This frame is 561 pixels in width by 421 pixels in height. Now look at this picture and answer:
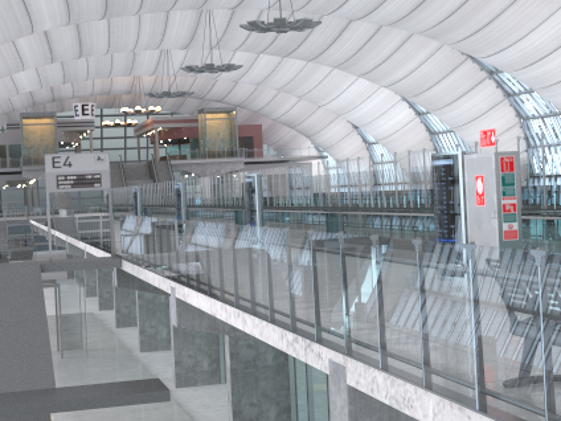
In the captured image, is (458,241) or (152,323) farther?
(152,323)

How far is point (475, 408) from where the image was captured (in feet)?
24.2

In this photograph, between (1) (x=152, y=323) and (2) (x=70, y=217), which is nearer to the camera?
(2) (x=70, y=217)

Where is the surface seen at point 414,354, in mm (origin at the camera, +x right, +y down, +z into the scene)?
(970, 1035, 8444)

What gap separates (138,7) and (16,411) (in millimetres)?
45250

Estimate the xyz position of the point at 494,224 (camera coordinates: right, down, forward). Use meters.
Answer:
(2.82, 0.18, 15.32)

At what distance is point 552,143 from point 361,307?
10.9 metres

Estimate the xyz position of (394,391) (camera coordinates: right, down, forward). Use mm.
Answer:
(877, 1380, 8969)

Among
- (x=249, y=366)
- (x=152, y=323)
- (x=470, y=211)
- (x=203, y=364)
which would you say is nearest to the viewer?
(x=470, y=211)

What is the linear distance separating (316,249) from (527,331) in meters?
4.47

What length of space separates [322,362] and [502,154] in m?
5.37

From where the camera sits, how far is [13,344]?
24.2m

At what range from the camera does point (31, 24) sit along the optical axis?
2431 inches

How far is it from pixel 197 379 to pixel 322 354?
2983 centimetres

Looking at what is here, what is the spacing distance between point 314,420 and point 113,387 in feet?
25.2

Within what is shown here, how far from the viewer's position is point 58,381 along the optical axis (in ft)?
139

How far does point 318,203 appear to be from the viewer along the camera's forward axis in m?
34.4

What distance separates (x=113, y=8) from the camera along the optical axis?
62.9 metres

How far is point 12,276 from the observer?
27199 millimetres

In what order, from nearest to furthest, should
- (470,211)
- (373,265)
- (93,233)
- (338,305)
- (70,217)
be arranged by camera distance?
1. (373,265)
2. (338,305)
3. (470,211)
4. (93,233)
5. (70,217)

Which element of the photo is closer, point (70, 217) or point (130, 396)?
point (130, 396)

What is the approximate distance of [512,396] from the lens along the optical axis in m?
6.83

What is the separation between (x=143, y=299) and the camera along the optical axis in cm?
4985
